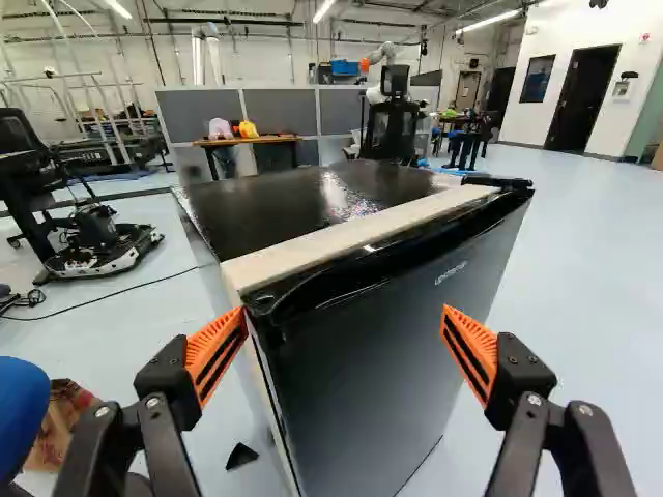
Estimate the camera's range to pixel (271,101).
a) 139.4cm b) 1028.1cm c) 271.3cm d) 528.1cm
c

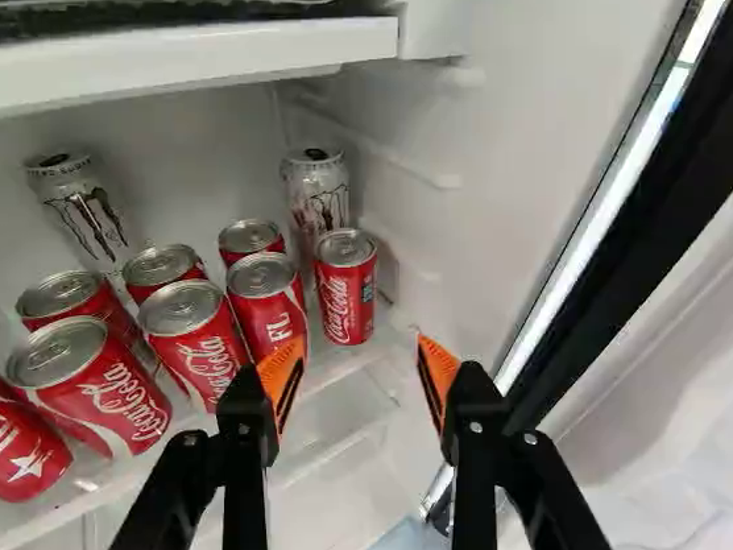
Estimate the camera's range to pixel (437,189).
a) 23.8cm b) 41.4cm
a

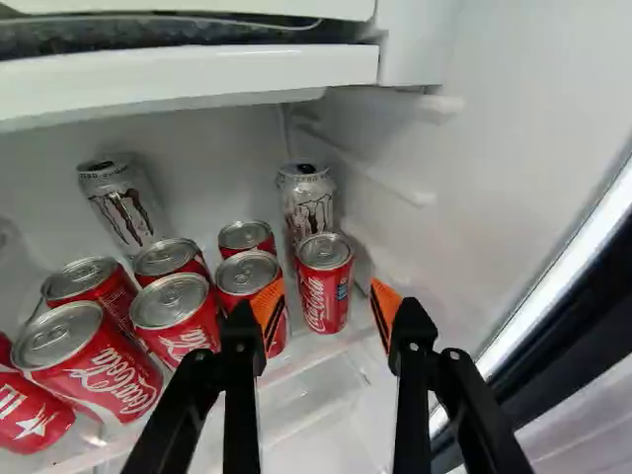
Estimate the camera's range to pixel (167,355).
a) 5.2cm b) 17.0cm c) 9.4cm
b

